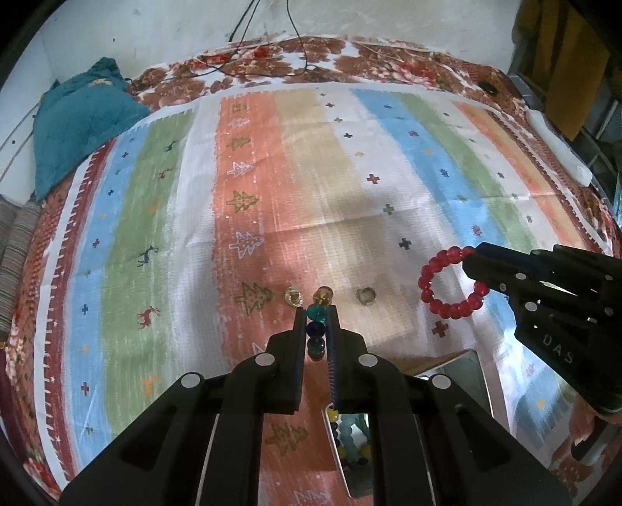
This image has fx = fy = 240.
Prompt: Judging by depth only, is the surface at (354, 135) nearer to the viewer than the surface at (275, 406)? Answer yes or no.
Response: No

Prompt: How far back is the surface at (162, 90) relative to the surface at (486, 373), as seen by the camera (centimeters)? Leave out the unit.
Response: 26.9

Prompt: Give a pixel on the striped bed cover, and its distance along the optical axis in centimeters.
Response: (175, 218), 28.8 cm

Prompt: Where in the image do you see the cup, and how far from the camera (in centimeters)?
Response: Cup not visible

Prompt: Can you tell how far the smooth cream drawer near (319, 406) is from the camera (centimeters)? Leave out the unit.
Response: Not in view

